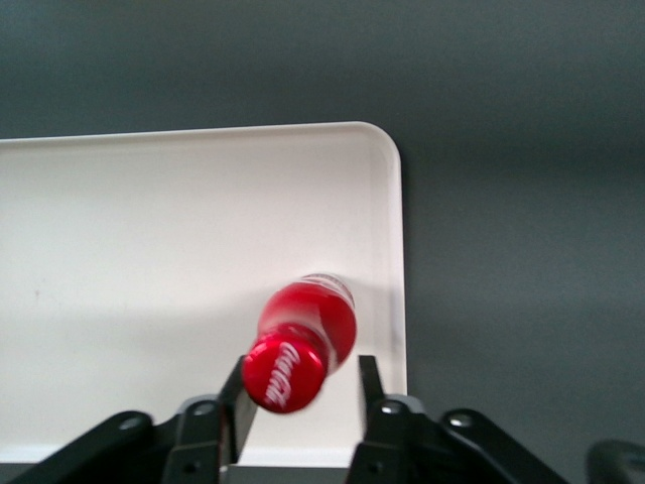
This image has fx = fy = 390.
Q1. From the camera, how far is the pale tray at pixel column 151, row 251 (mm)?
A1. 318 mm or so.

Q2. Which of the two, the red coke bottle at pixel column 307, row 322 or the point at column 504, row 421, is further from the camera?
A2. The point at column 504, row 421, I'd say.

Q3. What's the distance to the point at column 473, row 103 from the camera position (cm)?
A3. 30.8 cm from the camera.

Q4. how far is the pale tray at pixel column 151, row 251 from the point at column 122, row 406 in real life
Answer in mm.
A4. approx 129 mm

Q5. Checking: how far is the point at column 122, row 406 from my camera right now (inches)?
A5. I'd estimate 12.4 in.

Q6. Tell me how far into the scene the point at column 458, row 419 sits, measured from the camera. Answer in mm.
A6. Approximately 100 mm.

